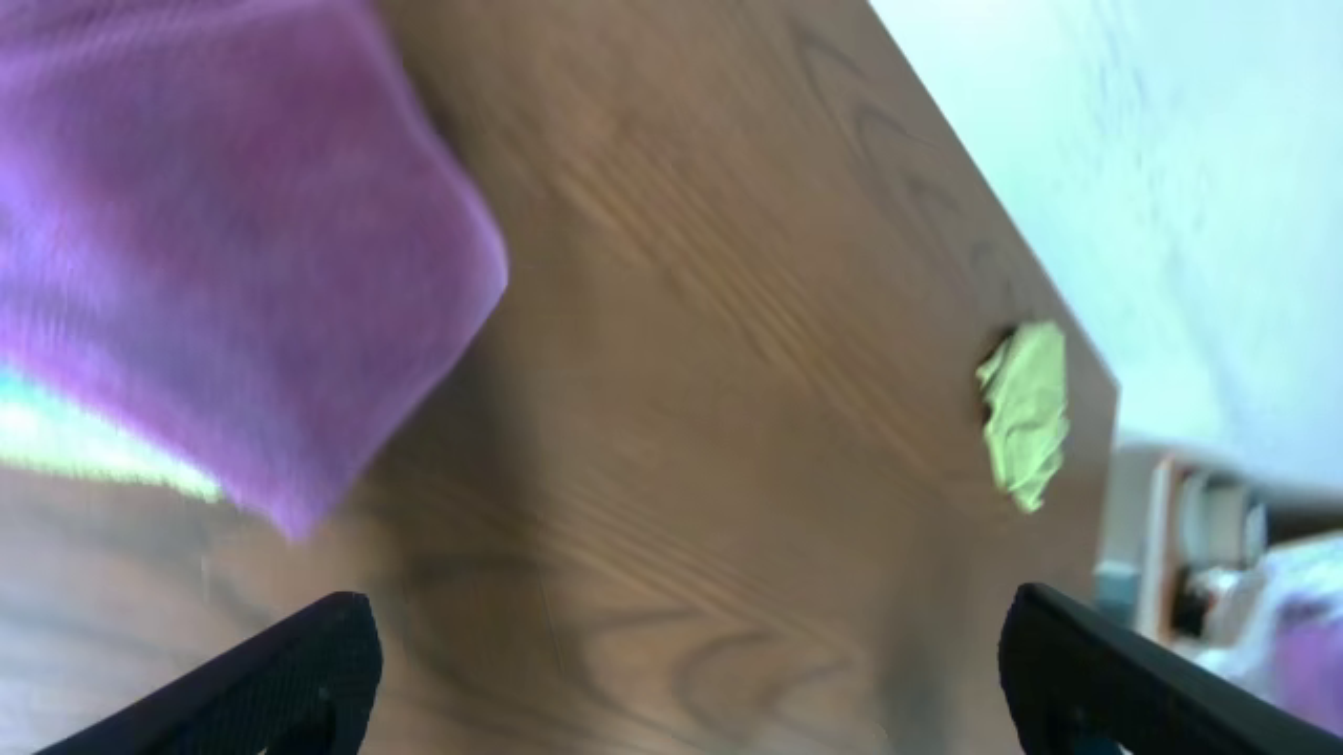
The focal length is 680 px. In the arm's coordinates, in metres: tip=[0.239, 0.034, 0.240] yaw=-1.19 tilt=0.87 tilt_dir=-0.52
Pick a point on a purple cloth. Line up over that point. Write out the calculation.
Purple cloth: pixel (254, 273)
Going straight down, the gripper lands at: (315, 495)
Gap right in the picture ≈ -0.023 m
Gap up in the picture ≈ 0.065 m
Picture right, in the arm's axes = (cos(yaw), sin(yaw)) = (cos(-1.19), sin(-1.19)) = (0.372, -0.928)
Picture up, in the arm's axes = (-sin(yaw), cos(yaw)) = (0.928, 0.372)
Move = gap right × picture right + gap up × picture up = -0.023 × (0.372, -0.928) + 0.065 × (0.928, 0.372) = (0.052, 0.046) m
New position = tip + move = (0.239, 0.034) + (0.052, 0.046) = (0.291, 0.080) m
Distance to move = √(0.052² + 0.046²) = 0.069 m
Lined up before the move (within 0.02 m)? 0.069 ≥ 0.02, so no
